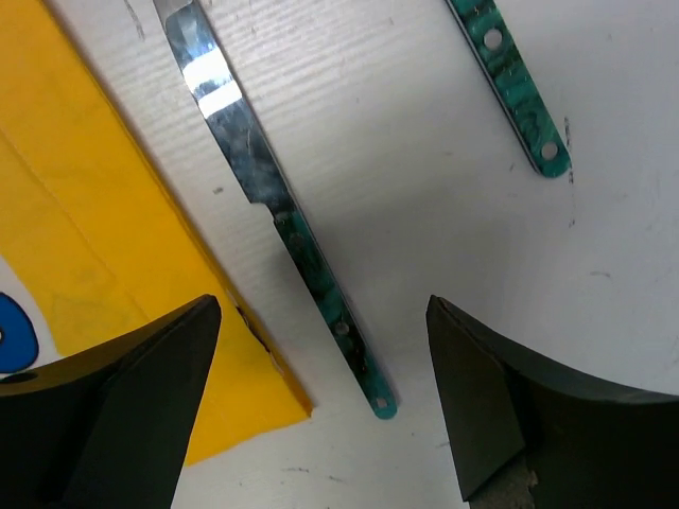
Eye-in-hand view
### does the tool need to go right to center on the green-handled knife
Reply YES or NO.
NO.

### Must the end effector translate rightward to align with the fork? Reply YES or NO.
YES.

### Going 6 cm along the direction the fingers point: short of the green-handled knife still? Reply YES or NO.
NO.

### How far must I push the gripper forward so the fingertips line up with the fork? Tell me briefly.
The fork lies ahead of the gripper tips, along the gripper axis, by 6.3 cm.

